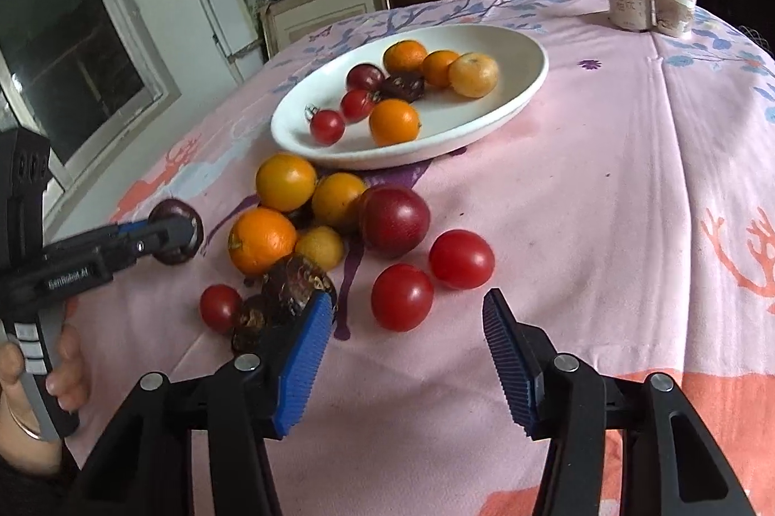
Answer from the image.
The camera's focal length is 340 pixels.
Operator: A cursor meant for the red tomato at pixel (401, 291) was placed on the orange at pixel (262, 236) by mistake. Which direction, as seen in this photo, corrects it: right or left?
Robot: right
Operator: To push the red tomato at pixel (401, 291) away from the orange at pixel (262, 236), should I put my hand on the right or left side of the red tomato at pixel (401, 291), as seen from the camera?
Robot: left
